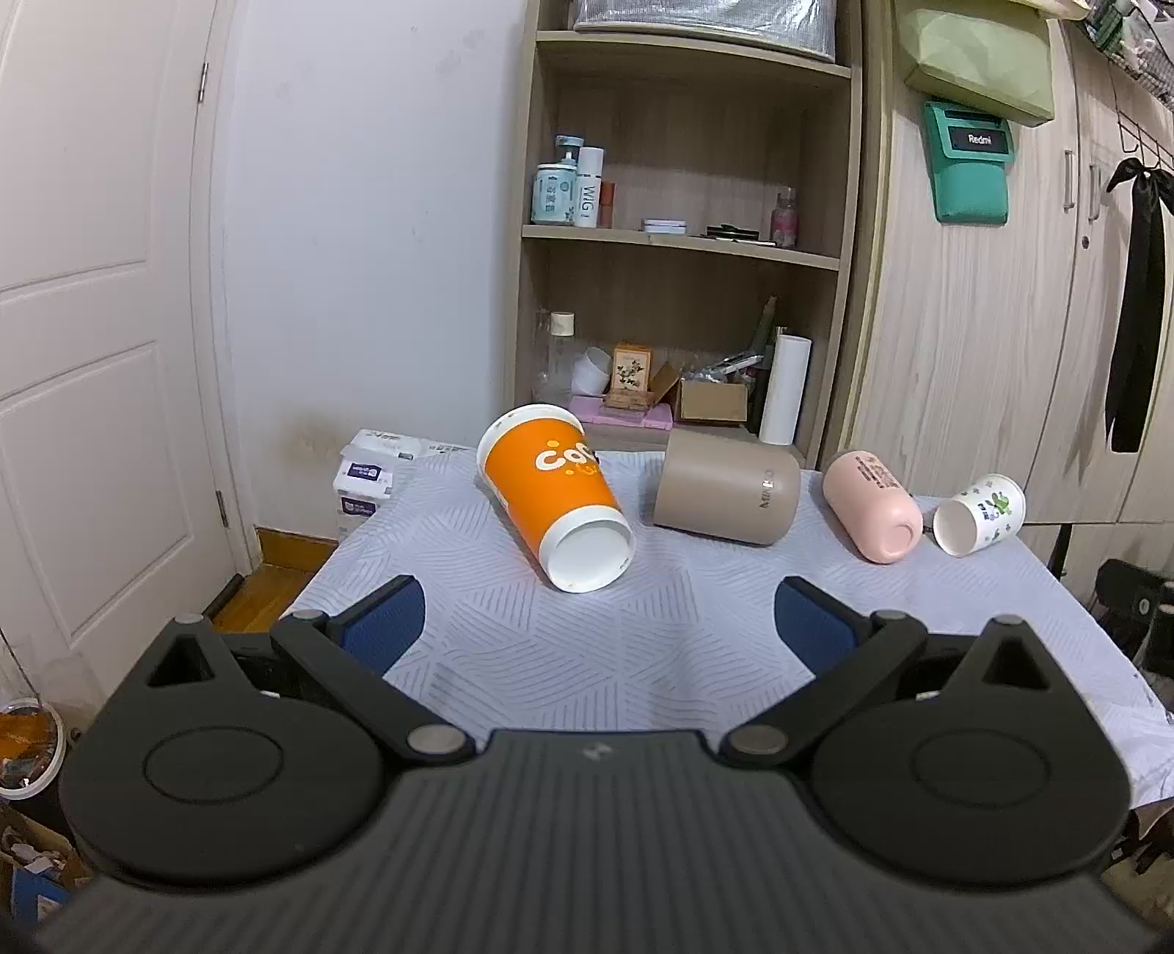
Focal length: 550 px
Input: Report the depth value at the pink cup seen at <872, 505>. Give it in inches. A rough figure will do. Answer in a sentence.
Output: Seen from the camera, the pink cup seen at <872, 505> lies at a depth of 15 inches.
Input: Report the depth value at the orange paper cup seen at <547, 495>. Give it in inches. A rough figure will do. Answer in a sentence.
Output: Seen from the camera, the orange paper cup seen at <547, 495> lies at a depth of 14 inches.
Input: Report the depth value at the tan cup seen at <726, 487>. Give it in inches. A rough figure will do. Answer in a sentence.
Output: Seen from the camera, the tan cup seen at <726, 487> lies at a depth of 15 inches.
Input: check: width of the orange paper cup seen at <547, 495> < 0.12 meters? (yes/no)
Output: yes
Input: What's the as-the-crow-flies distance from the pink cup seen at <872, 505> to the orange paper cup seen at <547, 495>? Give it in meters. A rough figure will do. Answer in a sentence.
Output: The orange paper cup seen at <547, 495> lies at a distance from the pink cup seen at <872, 505> of about 0.25 meters.
